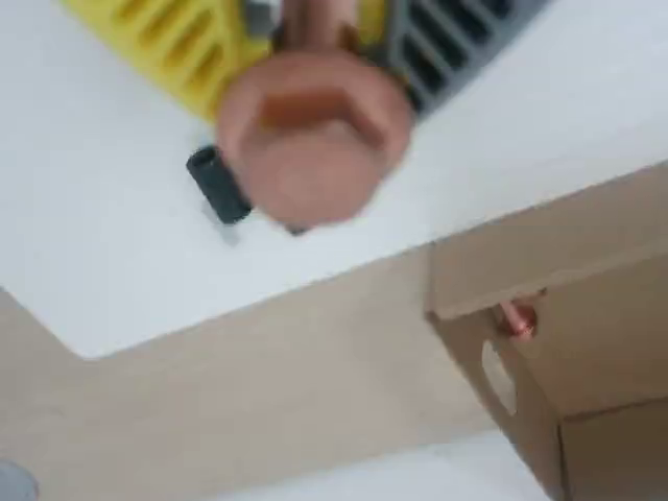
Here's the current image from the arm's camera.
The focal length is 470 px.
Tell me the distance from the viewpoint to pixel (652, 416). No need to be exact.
approx. 304 mm
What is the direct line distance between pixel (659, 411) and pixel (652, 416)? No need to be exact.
approx. 5 mm
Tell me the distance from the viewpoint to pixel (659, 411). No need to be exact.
approx. 304 mm
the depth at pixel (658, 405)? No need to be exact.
approx. 307 mm
